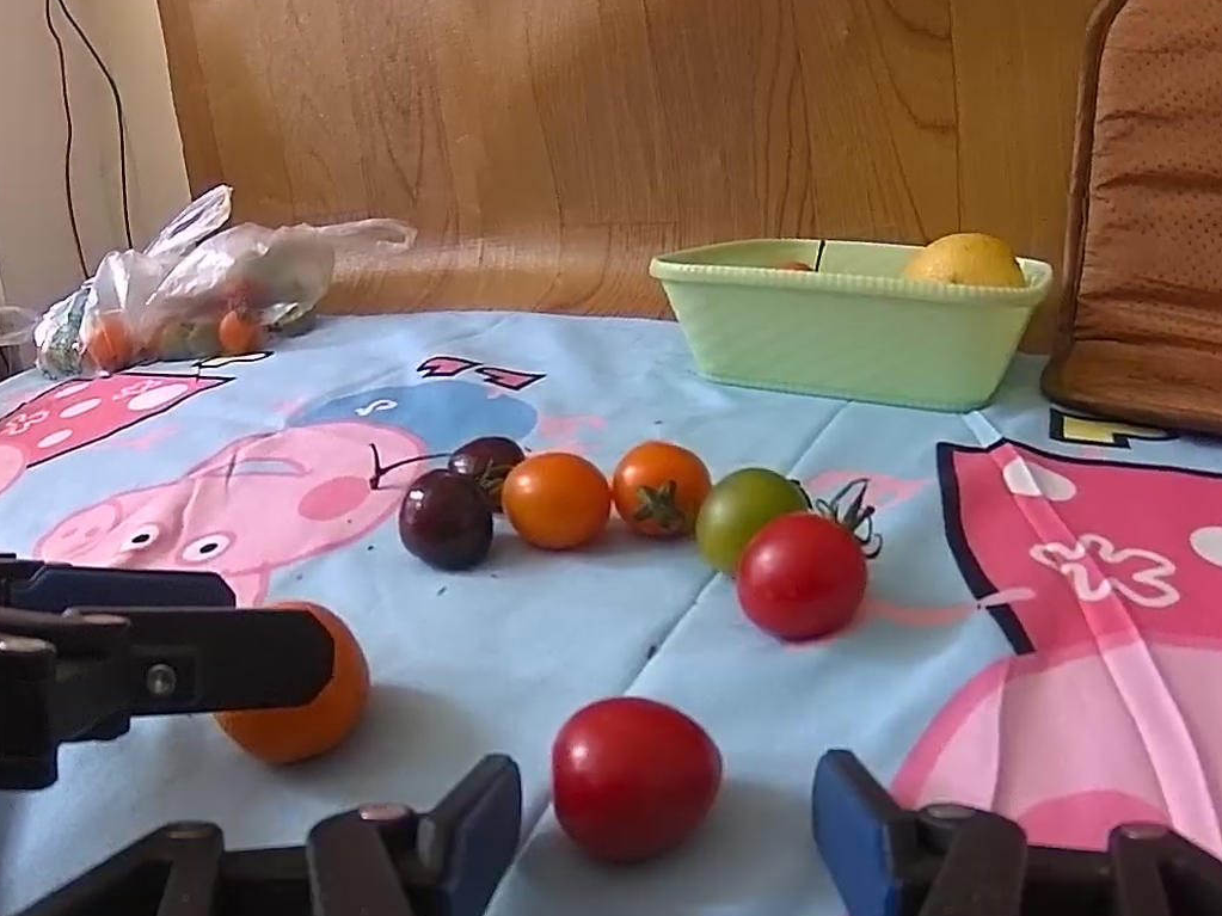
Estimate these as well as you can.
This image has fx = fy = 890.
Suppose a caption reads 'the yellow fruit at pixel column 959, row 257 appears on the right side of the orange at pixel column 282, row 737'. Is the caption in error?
No.
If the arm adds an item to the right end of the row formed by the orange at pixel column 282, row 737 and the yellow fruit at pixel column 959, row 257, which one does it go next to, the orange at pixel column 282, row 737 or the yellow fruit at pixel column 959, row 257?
The yellow fruit.
